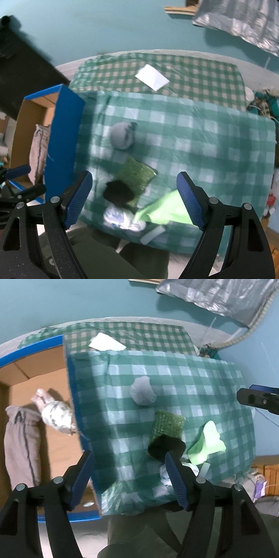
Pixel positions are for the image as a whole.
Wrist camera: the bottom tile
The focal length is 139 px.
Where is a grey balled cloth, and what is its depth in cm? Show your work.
Position in the image: (142, 390)
Opposite edges: (136, 378), (147, 405)
Span in pixels = sqrt((147 - 136)**2 + (405 - 378)**2) = 29 px
Actual span ~ 6.5 cm
Distance = focal length * actual span / span in pixels = 139 * 6.5 / 29 = 31.2 cm
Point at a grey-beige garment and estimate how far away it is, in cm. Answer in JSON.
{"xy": [21, 441], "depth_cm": 20.5}
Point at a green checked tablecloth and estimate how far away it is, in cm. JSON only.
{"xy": [186, 382], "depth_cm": 35.4}
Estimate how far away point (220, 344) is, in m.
1.026
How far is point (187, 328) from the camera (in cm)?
88.0
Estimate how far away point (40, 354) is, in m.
0.221
